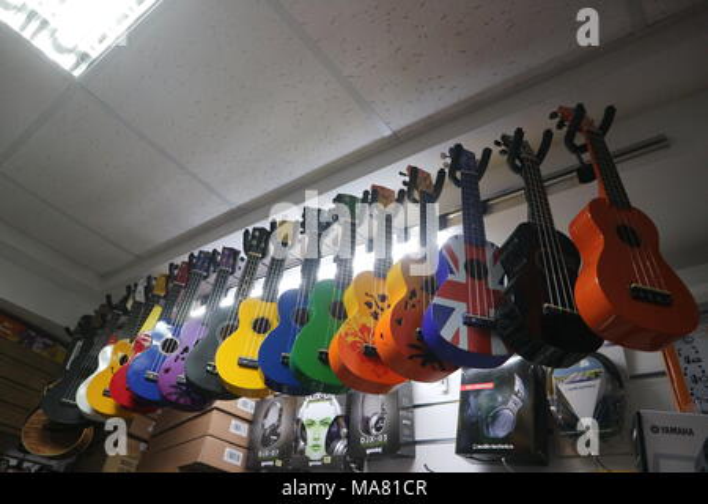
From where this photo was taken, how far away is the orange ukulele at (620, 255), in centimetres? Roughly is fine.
Depth: 124 centimetres.

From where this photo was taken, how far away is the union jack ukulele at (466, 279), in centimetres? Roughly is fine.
Depth: 139 centimetres.

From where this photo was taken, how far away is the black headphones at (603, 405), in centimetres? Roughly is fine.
Depth: 159 centimetres.

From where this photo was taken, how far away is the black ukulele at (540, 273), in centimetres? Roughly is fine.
Depth: 130 centimetres.

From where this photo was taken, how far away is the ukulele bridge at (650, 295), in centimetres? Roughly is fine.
Depth: 117 centimetres.

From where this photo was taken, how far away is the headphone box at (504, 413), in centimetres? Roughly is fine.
Depth: 167 centimetres.

